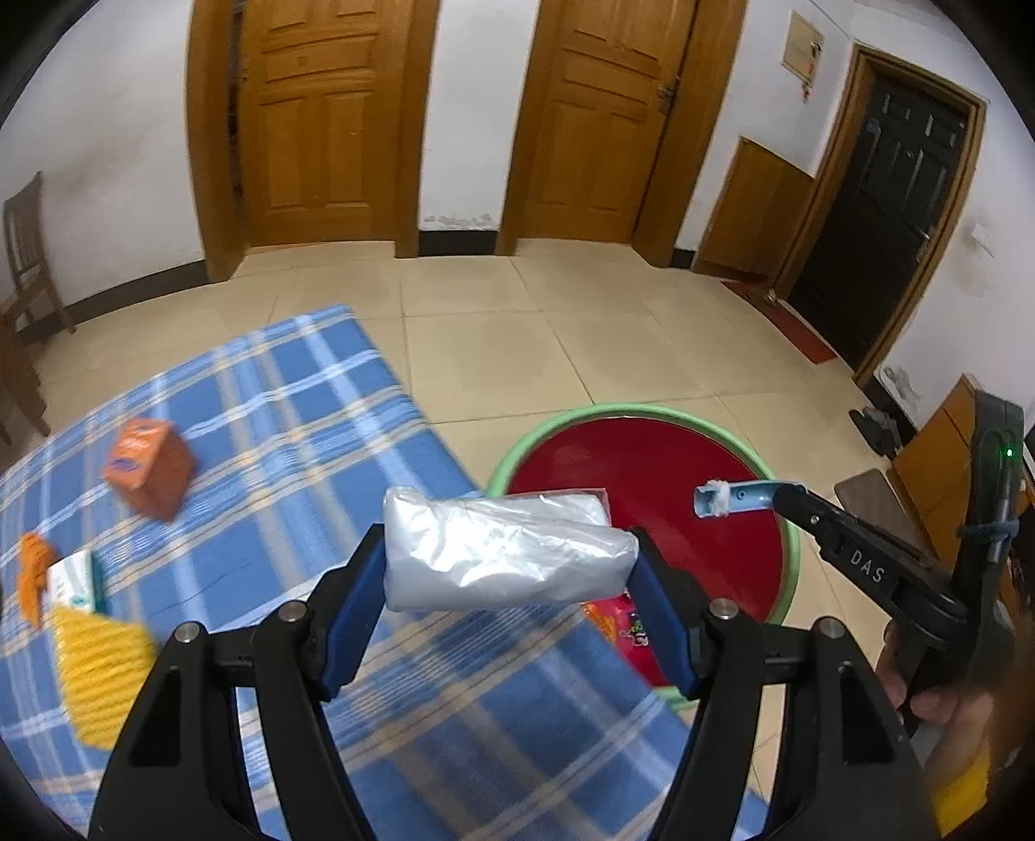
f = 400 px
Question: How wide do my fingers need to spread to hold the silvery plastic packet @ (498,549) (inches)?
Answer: Best guess: 1.3 in.

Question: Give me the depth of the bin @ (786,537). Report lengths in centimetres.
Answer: Estimated at 24.8 cm.

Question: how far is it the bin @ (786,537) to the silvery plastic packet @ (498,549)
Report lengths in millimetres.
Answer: My estimate is 264 mm.

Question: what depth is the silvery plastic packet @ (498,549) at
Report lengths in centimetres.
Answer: Depth: 10.5 cm.

